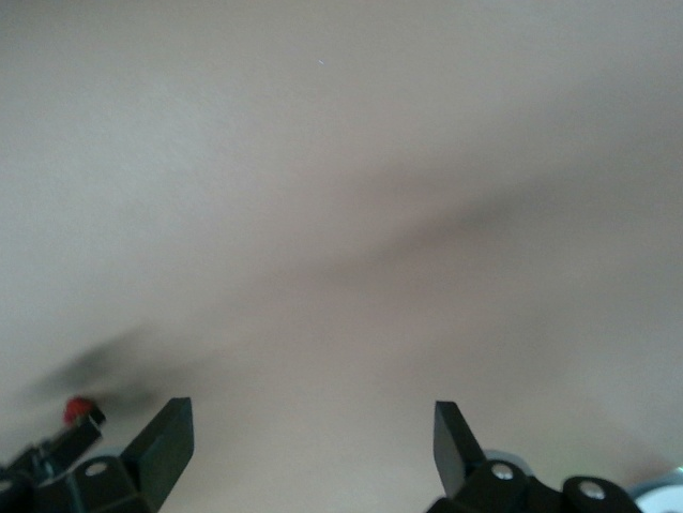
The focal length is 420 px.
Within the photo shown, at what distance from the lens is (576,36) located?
0.427 m

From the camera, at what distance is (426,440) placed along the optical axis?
0.557 meters

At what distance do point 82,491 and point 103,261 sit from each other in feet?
1.415

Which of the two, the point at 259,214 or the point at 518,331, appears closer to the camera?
the point at 259,214

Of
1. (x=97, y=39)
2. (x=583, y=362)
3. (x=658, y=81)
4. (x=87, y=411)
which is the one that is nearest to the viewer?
(x=97, y=39)

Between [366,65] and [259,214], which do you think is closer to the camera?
[366,65]

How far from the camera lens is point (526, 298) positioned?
506 mm

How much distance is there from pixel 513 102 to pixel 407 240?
7.36 inches

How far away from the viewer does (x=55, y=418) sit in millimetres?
524

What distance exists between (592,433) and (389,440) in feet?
0.933

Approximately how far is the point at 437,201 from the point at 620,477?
496mm

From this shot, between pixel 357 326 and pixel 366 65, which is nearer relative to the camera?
pixel 366 65

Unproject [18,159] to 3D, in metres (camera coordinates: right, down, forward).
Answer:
(-0.342, -0.103, 0.437)

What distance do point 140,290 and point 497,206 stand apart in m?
0.424

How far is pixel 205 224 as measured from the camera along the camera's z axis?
465 mm

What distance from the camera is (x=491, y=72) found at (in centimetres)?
43.3

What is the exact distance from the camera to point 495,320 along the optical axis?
512 millimetres

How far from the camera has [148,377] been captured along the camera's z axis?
51.4cm

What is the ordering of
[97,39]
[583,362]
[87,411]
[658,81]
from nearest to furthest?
[97,39]
[658,81]
[87,411]
[583,362]

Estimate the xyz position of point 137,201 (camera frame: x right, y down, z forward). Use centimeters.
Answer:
(-22.4, -6.0, 45.5)

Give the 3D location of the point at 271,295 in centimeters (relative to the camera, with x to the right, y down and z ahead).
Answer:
(-8.3, 4.6, 49.1)

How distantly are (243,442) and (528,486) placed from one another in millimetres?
515

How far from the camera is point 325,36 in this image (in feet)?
1.369
